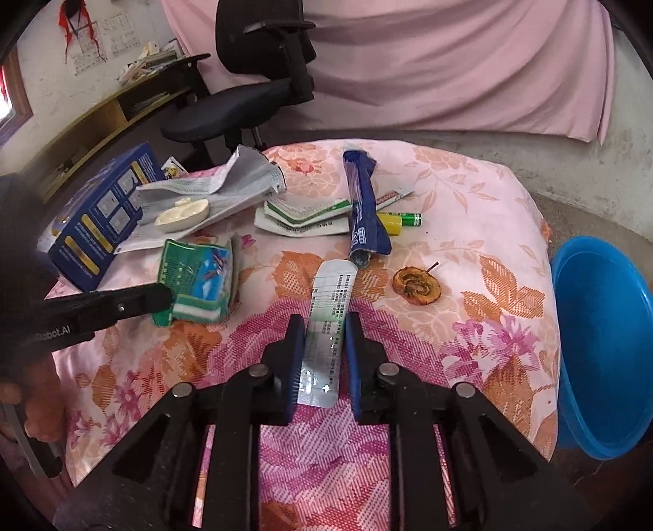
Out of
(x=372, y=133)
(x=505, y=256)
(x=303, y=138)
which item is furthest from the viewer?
(x=303, y=138)

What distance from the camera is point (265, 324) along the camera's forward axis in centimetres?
12.6

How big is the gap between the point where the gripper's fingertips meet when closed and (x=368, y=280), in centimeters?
3.7

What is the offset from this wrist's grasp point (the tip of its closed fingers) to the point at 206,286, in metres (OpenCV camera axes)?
(-0.070, -0.021, 0.009)

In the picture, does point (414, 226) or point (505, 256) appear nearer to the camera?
point (505, 256)

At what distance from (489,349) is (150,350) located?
193 mm

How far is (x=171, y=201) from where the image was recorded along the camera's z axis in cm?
22.1

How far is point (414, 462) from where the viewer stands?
39 mm

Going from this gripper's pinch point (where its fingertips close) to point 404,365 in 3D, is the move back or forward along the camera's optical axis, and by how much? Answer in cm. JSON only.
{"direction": "back", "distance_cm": 2.6}

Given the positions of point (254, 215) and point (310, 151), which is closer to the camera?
point (254, 215)

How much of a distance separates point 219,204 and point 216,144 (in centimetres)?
132.9

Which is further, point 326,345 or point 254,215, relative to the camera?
point 254,215

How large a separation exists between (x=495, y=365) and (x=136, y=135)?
115.7 centimetres

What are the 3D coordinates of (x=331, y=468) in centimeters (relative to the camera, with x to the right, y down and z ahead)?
(0.4, 8.7, 7.8)

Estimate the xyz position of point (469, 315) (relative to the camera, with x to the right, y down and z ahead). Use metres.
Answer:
(0.079, 0.030, 0.116)

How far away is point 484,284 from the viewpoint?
0.419 feet

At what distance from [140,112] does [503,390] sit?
1.115 m

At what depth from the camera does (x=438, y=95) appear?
2.183 feet

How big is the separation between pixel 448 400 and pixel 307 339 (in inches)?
2.54

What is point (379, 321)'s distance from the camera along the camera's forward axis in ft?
0.395

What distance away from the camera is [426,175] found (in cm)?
21.7

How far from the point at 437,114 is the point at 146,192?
0.904 m

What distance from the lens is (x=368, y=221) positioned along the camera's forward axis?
0.145 meters

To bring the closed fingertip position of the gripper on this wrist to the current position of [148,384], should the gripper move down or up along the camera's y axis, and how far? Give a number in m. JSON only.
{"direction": "down", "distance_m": 0.036}

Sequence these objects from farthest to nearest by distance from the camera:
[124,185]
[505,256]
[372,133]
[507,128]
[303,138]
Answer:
1. [303,138]
2. [372,133]
3. [507,128]
4. [124,185]
5. [505,256]

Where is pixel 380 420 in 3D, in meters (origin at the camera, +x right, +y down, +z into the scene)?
(0.017, 0.048, 0.062)

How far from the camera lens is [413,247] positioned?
0.162m
